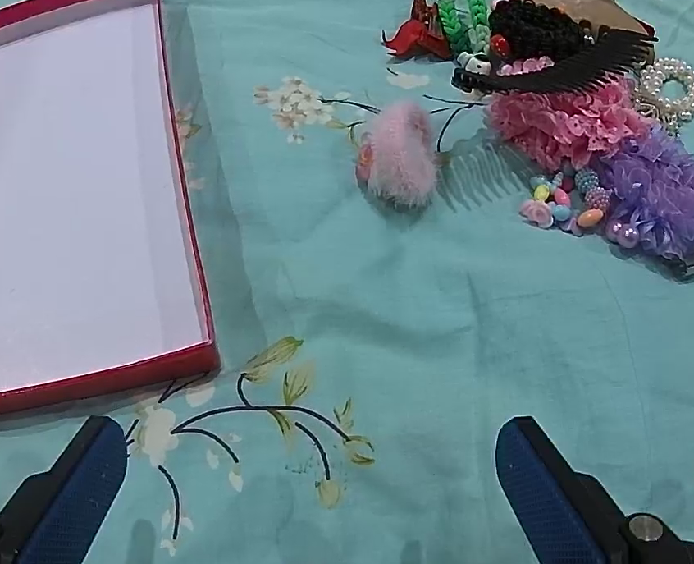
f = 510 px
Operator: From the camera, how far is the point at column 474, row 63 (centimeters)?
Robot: About 28.8 centimeters
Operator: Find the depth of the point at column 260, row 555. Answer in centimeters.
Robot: About 15.9 centimeters
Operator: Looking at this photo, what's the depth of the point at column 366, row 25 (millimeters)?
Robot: About 325 millimeters
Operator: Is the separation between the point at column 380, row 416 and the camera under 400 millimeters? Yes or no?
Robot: Yes
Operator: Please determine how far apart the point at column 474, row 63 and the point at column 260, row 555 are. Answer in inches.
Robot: About 11.3 inches
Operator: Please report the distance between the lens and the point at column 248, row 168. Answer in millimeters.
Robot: About 247 millimeters
